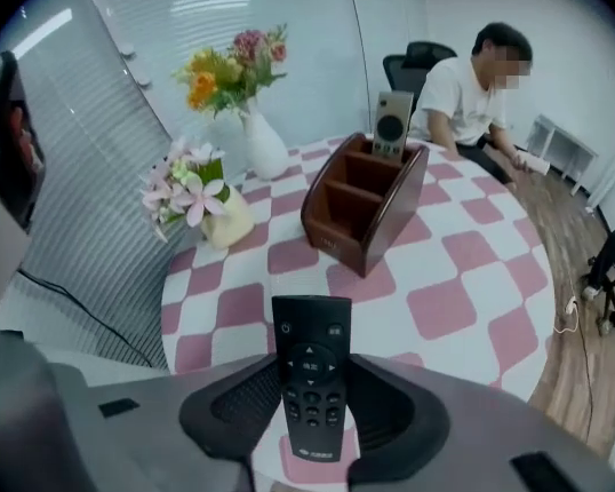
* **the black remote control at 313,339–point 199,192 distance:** 252 mm.
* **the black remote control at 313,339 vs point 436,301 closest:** The black remote control at 313,339.
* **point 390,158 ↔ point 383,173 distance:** 31 mm.
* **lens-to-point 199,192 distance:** 232 mm.
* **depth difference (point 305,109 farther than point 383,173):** 468 mm.
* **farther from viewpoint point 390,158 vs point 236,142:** Point 236,142.
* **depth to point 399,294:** 192 mm.
